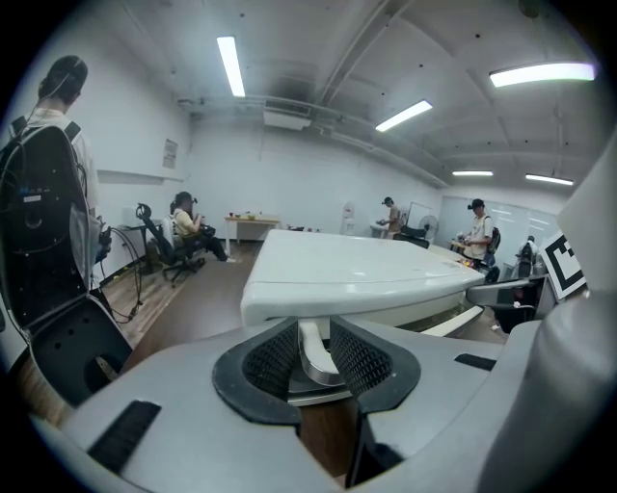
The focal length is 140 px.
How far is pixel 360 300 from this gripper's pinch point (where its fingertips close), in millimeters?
31

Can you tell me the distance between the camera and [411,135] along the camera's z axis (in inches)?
117.11

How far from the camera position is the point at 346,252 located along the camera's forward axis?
21.9 centimetres

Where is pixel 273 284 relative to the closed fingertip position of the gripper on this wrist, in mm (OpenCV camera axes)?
(-39, -23, 0)

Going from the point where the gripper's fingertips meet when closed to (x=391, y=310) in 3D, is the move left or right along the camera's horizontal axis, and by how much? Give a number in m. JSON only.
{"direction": "right", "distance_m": 0.069}

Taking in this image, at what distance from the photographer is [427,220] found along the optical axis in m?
4.100

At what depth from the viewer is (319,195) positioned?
11.525ft

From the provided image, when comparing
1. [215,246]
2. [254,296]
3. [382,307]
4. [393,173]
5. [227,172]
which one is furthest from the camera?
[393,173]

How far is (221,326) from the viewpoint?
331 mm

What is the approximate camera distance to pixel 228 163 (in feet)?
9.189

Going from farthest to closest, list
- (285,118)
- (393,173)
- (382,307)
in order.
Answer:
(393,173)
(285,118)
(382,307)

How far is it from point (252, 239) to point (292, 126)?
282.7 centimetres

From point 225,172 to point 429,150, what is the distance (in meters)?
5.884

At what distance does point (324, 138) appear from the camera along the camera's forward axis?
312.0 cm

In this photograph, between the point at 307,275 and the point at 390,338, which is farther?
the point at 307,275

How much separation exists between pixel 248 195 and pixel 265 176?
0.601 metres

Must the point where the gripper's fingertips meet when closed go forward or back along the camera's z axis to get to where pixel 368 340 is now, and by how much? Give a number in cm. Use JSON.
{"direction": "back", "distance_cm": 4.4}

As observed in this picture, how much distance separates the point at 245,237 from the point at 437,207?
6.686 metres

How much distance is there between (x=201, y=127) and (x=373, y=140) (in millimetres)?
4157

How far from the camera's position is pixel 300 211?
351.2 centimetres

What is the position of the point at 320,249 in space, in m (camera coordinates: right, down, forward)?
(0.012, 0.006, 0.215)

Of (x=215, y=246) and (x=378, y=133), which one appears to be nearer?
(x=215, y=246)

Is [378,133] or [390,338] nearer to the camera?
[390,338]

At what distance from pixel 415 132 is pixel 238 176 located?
15.269 ft

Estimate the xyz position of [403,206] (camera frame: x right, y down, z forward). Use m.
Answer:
(2.904, -1.255, 4.165)

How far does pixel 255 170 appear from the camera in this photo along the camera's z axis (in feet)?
9.892

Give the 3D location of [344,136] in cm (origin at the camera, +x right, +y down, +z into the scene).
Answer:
(71.6, -246.7, 279.7)
